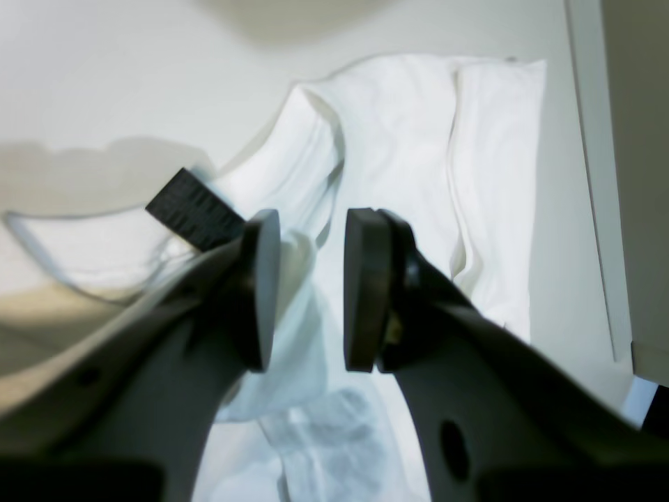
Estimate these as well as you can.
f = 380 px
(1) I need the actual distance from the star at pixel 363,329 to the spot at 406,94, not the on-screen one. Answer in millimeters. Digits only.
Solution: no star in this image
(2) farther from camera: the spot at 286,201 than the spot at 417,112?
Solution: no
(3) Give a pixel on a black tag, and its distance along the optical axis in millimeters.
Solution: 196,210, 144 mm
